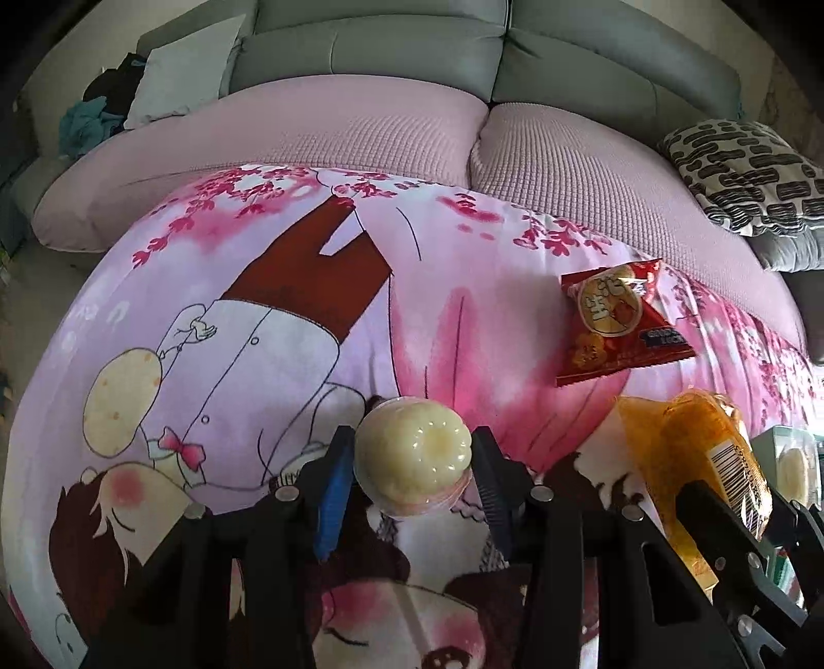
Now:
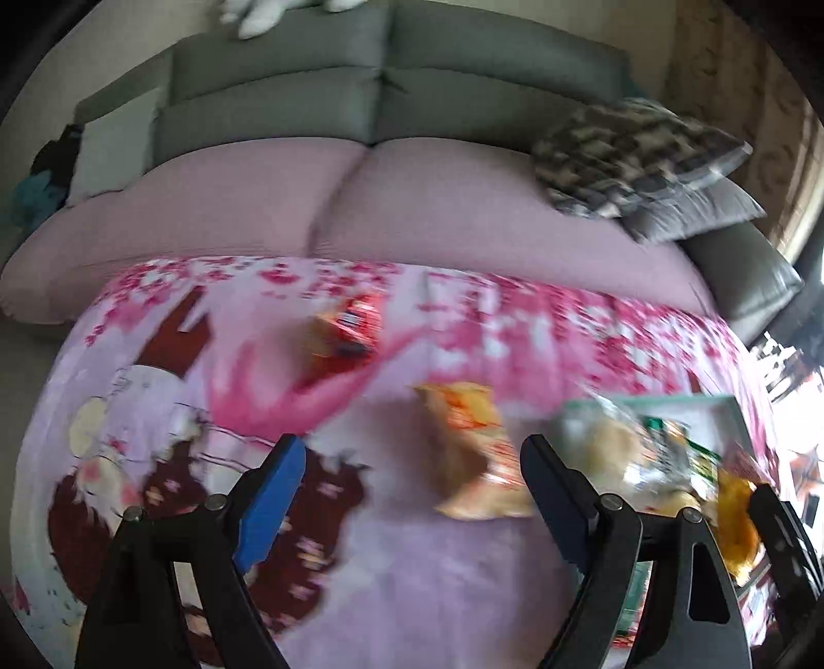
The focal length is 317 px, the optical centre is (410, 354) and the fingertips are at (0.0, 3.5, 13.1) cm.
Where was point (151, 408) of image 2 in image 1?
[268, 384]
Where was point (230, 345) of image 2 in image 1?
[426, 289]
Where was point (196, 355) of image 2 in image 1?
[365, 297]
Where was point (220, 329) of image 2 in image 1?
[396, 263]
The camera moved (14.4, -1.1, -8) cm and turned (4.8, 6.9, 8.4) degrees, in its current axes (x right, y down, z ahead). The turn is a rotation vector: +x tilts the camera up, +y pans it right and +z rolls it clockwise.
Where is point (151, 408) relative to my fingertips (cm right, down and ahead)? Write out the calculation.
Match in image 1: (268, 384)
Lens distortion: too large to triangulate
Estimated depth ≈ 19.7 cm
Right of the camera ≈ -21.7 cm
Down from the camera ≈ 4.5 cm
Offset = (right, down, depth) − fingertips = (-21.7, 4.5, 19.7) − (0.0, 3.5, 13.1) = (-21.7, 1.0, 6.6) cm
If I closed now, would that point be between the fingertips? no
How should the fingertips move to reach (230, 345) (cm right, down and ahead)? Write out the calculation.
Match in image 1: (426, 289)
Lens distortion: too large to triangulate
Estimated depth ≈ 24.6 cm
Right of the camera ≈ -15.8 cm
Down from the camera ≈ -0.8 cm
Offset = (right, down, depth) − fingertips = (-15.8, -0.8, 24.6) − (0.0, 3.5, 13.1) = (-15.8, -4.3, 11.5) cm
If I closed now, would that point be between the fingertips? no
